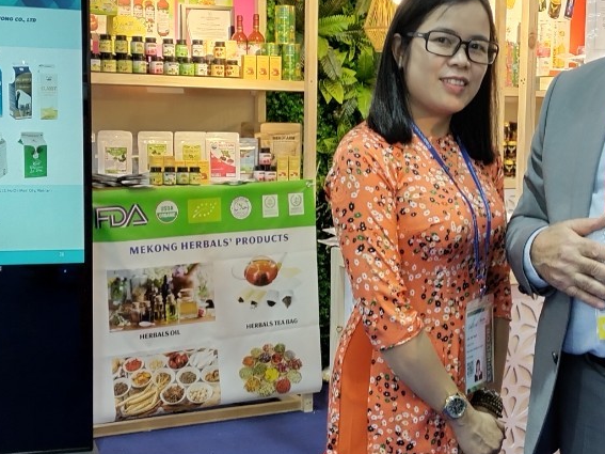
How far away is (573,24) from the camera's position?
817cm

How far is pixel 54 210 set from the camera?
15.4ft

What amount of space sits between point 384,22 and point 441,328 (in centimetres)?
480

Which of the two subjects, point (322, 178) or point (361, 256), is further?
point (322, 178)

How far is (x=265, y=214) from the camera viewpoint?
225 inches

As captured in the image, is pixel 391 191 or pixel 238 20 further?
pixel 238 20

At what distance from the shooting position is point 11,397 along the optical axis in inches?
187

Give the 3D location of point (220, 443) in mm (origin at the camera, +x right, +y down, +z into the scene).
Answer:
(-390, 1039, 5333)

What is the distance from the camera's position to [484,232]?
224 cm

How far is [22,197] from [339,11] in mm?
3018

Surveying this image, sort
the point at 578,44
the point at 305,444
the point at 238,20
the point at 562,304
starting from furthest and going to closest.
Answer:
the point at 578,44 > the point at 238,20 > the point at 305,444 > the point at 562,304

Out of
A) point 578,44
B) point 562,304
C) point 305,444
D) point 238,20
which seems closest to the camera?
point 562,304

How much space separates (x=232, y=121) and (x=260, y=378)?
5.26ft

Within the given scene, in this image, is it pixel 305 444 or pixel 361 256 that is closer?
pixel 361 256

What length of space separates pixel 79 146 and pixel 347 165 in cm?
278

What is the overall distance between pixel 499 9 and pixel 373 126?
404 centimetres

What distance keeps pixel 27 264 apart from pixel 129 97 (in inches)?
69.0

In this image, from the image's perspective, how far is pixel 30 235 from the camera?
4.66 metres

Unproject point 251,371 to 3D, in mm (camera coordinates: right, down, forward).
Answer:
(-260, 743, 5727)

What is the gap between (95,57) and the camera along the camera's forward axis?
561cm

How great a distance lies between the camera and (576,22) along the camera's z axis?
8.19 metres

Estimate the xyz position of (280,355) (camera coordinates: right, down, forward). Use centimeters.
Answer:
(-11, 67, 580)

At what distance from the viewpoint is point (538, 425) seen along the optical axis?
82.8 inches
